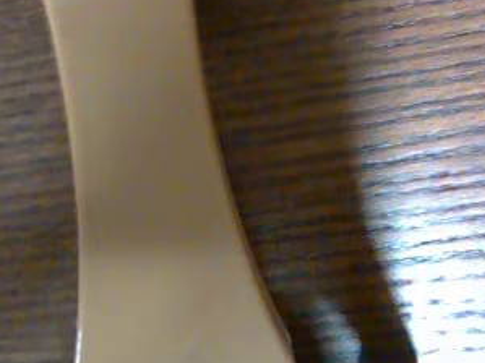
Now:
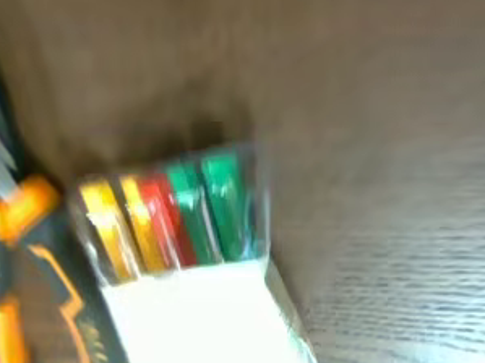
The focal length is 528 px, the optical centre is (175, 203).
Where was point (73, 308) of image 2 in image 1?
out of view
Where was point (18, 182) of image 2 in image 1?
out of view
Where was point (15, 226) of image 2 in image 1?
out of view
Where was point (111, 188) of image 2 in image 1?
out of view
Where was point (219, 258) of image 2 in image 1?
out of view
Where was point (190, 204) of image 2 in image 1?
out of view
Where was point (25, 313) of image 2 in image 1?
out of view
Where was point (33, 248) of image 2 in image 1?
out of view
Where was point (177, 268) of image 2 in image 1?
out of view
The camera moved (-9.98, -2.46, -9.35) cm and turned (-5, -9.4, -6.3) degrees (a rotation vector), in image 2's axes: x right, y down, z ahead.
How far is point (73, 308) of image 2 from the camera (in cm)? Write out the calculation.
In image 1: out of view, so can't triangulate
Estimated depth ~ 20.0 cm
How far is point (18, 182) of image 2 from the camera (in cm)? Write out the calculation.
In image 1: out of view, so can't triangulate
Estimated depth ~ 19.0 cm
